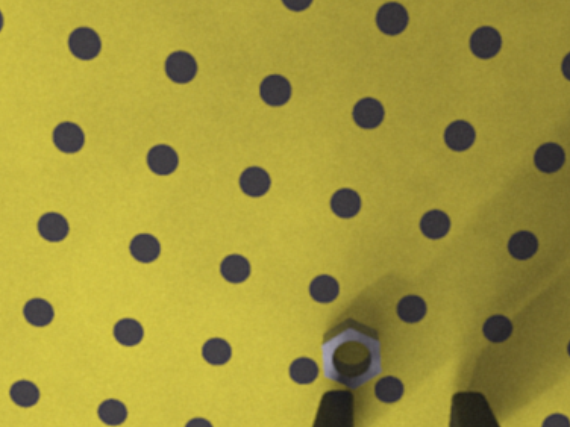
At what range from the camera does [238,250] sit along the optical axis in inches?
4.90

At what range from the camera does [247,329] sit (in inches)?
5.03

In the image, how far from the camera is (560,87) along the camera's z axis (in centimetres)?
11.4

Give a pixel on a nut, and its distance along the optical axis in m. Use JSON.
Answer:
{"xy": [346, 370], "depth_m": 0.125}

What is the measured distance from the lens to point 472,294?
0.404ft

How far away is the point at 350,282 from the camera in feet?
0.408

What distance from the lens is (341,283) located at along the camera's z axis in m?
0.125
